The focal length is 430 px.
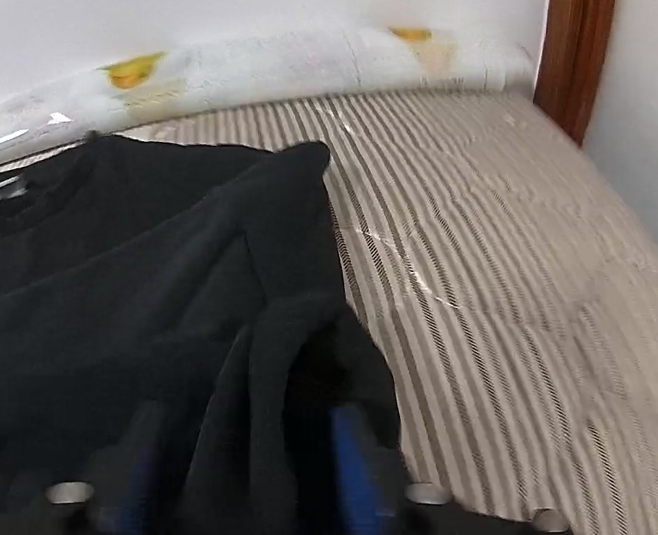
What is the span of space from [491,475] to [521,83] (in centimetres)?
35.1

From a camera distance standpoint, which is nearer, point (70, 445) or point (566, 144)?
point (70, 445)

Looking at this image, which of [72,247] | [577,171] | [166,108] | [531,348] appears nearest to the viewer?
[531,348]

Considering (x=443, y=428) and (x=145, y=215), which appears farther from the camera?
(x=145, y=215)

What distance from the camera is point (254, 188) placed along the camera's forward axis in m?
0.21

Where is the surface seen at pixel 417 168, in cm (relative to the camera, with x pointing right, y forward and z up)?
(5.5, 25.7, 6.0)

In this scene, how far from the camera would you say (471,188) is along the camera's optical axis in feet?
0.80

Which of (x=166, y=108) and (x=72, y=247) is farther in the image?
(x=166, y=108)

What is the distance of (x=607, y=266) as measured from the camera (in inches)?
8.15

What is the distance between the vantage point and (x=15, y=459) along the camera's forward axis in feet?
0.38

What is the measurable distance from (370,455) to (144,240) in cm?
15.0

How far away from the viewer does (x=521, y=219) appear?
0.23 metres

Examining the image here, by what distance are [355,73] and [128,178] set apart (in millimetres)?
195

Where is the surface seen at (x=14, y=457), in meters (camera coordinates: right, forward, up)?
(-0.115, 0.118, -0.070)

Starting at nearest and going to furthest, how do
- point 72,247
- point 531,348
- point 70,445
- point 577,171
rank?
point 70,445, point 531,348, point 72,247, point 577,171

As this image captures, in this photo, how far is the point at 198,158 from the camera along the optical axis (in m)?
0.25

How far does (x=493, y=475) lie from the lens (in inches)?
5.35

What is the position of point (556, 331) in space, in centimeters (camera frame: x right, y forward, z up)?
(10.6, 17.9, -2.6)

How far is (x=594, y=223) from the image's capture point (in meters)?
0.23

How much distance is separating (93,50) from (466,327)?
1.181 ft

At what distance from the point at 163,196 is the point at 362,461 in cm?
19.3

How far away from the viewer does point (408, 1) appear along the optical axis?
1.124 feet
